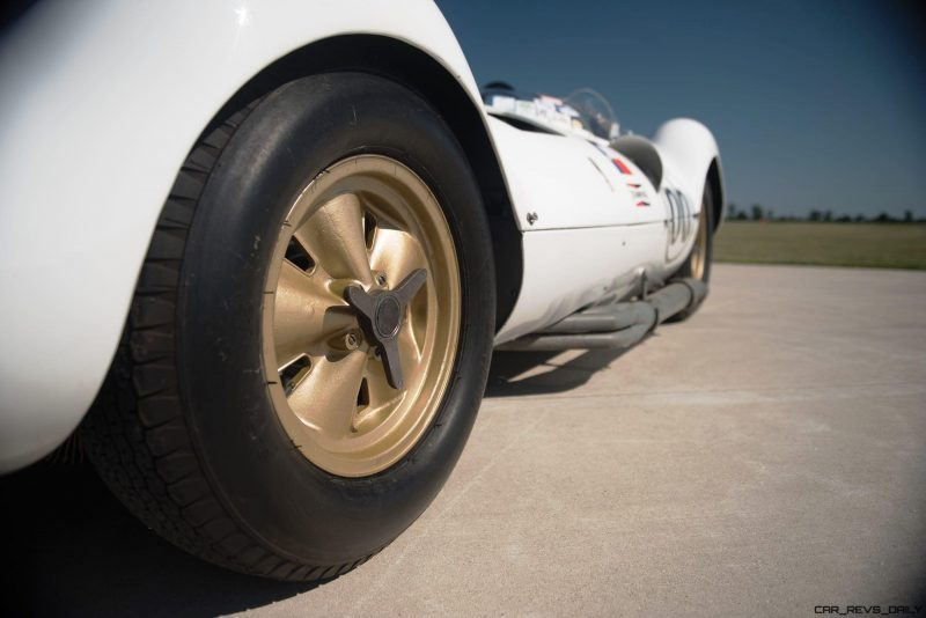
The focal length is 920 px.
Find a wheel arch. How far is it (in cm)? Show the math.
Location: (436, 96)
Opposite edges: (316, 41), (522, 256)
Apparent span = √((522 - 316)² + (256 - 41)²) = 298 px
Actual span ≈ 43.6 cm
Distance = focal length · actual span / apparent span = 920 · 43.6 / 298 = 134.6 cm
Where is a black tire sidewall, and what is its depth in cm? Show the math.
Location: (236, 316)
Opposite edges: (299, 559), (333, 76)
Apparent span = √((333 - 299)² + (559 - 76)²) = 484 px
Actual span ≈ 55.9 cm
Distance = focal length · actual span / apparent span = 920 · 55.9 / 484 = 106.3 cm
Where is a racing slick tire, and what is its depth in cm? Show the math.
Location: (303, 332)
Opposite edges: (223, 565), (387, 82)
Apparent span = √((387 - 223)² + (565 - 82)²) = 510 px
Actual span ≈ 62.2 cm
Distance = focal length · actual span / apparent span = 920 · 62.2 / 510 = 112.2 cm
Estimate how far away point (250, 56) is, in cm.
100.5
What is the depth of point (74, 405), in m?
0.923
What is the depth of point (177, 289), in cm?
97.3
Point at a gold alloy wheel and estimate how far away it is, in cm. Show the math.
Location: (369, 336)
Opposite edges: (348, 475), (374, 155)
Apparent span = √((374 - 348)² + (475 - 155)²) = 321 px
Actual span ≈ 44.2 cm
Distance = focal length · actual span / apparent span = 920 · 44.2 / 321 = 126.7 cm
